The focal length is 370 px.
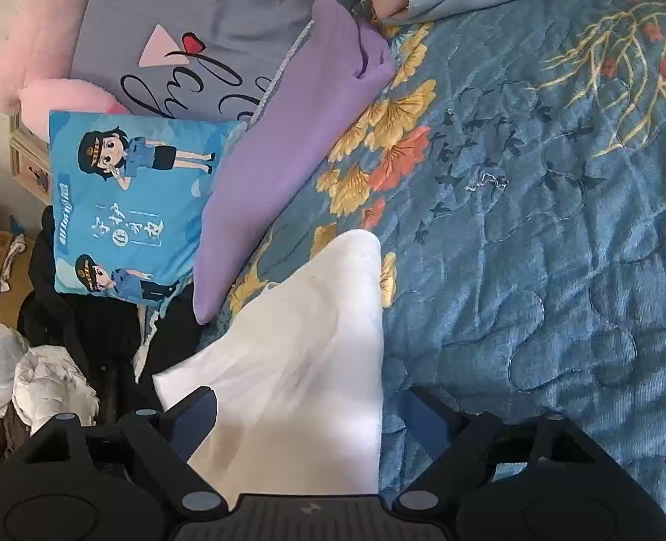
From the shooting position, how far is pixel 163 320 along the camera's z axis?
2.116 feet

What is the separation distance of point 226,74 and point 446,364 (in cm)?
60.4

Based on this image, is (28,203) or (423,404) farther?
(28,203)

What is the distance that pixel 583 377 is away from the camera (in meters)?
0.093

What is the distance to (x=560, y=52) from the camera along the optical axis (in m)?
0.130

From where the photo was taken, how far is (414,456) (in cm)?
13.6

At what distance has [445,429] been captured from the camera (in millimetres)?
88

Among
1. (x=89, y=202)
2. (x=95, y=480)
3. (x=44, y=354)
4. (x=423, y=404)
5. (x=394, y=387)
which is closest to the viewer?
(x=95, y=480)

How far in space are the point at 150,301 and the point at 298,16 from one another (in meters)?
0.581

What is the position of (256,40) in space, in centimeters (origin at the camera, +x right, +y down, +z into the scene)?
(-11.5, -37.3, 49.9)

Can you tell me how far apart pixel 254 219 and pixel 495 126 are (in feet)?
0.802

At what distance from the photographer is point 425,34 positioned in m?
0.232

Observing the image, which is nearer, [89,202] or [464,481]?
[464,481]

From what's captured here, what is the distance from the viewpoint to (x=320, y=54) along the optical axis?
1.127 ft

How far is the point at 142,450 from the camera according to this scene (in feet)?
0.213

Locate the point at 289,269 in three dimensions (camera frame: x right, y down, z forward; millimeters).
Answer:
(-34, -1, 285)

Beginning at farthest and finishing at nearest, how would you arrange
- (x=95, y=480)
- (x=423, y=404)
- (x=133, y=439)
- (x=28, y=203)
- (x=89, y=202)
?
1. (x=28, y=203)
2. (x=89, y=202)
3. (x=423, y=404)
4. (x=133, y=439)
5. (x=95, y=480)

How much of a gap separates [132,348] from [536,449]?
853 millimetres

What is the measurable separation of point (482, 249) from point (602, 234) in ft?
0.174

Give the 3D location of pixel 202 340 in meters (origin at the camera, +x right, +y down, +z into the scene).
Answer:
(-0.200, 0.105, 0.532)

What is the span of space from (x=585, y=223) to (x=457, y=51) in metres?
0.153

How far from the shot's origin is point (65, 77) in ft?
1.837
